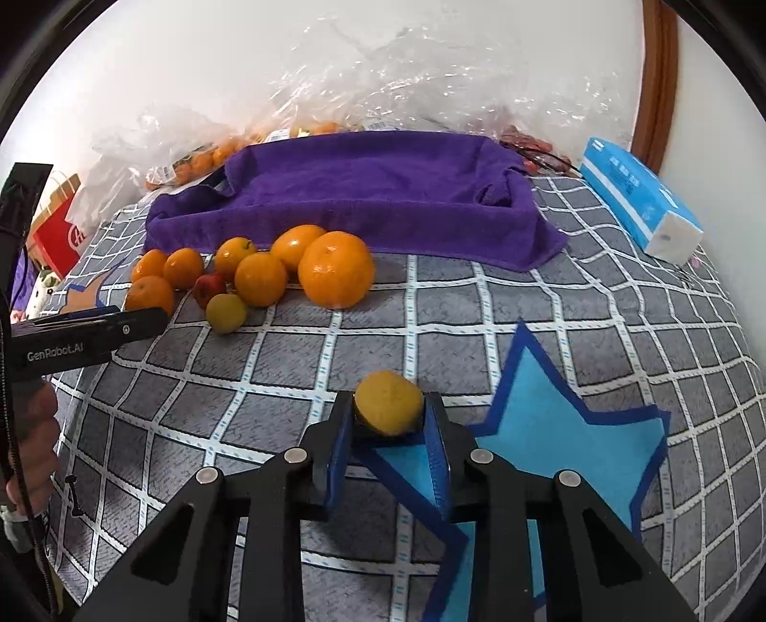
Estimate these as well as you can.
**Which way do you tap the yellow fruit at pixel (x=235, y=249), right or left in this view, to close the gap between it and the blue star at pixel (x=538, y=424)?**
right

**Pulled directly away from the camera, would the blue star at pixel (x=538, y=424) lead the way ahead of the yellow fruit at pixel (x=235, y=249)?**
no

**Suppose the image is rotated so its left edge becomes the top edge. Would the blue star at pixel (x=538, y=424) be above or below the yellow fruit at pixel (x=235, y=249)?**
below

